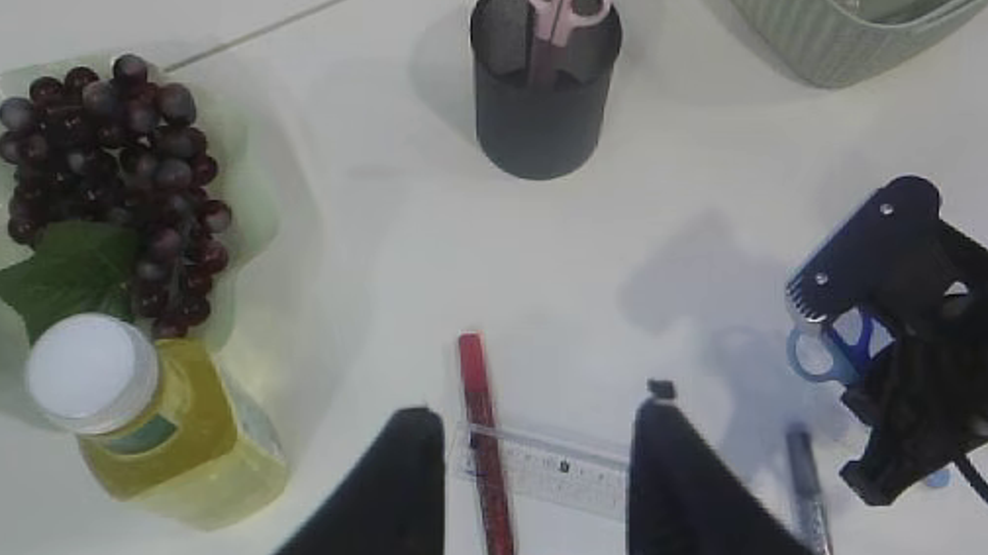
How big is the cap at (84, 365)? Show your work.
Real size ≈ 4.3 cm
Edges: (48, 329), (135, 417)
Size in pixels = √((135 − 48)² + (417 − 329)²) = 124 px
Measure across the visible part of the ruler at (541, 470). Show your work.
Real size ≈ 3.1 cm
Edges: (535, 497), (549, 440)
Size in pixels = √((549 − 535)² + (497 − 440)²) = 59 px
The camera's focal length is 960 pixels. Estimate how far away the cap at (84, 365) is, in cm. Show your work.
Distance from the camera = focal length × real size / size in pixels = 960 × 4.3 / 124 = 33.3 cm
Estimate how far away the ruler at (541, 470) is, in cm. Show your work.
Distance from the camera = focal length × real size / size in pixels = 960 × 3.1 / 59 = 50.4 cm
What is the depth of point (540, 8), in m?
0.54
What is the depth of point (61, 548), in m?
0.51
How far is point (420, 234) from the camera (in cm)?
58.5
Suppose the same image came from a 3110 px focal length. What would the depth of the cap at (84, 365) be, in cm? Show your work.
Distance from the camera = focal length × real size / size in pixels = 3110 × 4.3 / 124 = 107.8 cm
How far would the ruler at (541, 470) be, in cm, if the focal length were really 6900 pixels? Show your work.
Distance from the camera = focal length × real size / size in pixels = 6900 × 3.1 / 59 = 362.5 cm
